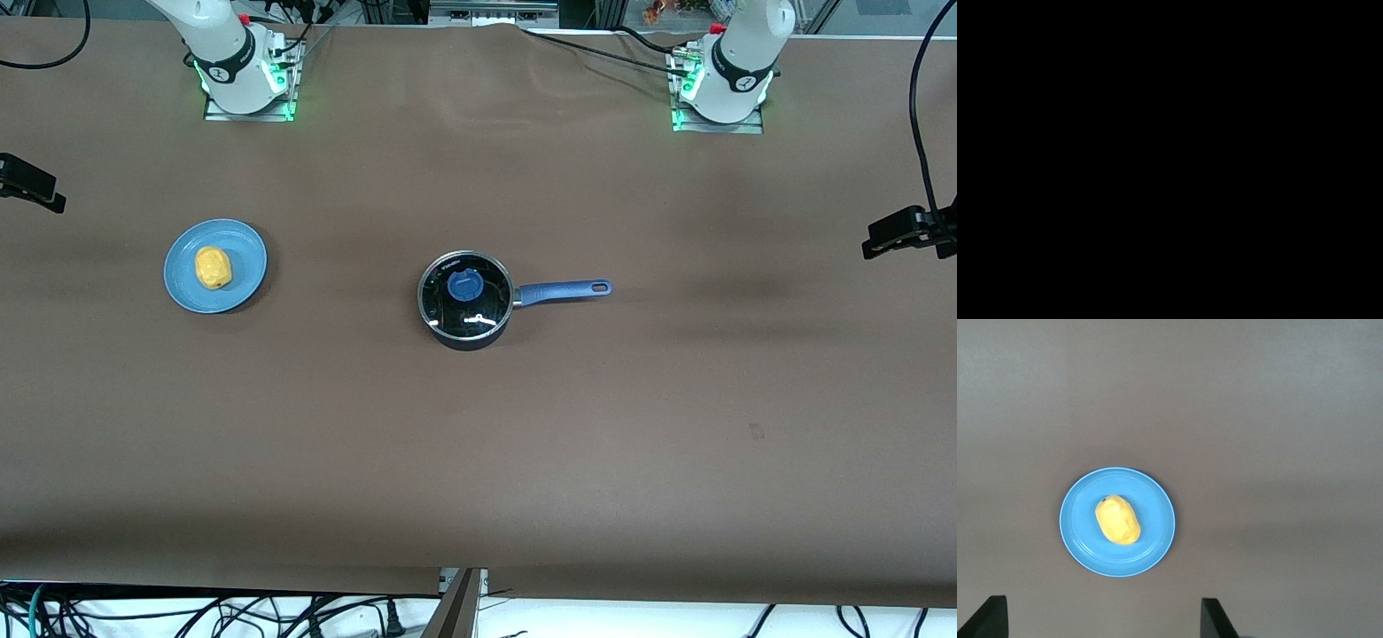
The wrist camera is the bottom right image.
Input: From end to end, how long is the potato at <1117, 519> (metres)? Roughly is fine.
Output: 0.09 m
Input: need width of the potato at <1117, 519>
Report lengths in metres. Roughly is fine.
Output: 0.06 m
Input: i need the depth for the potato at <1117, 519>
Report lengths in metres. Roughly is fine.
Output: 0.53 m
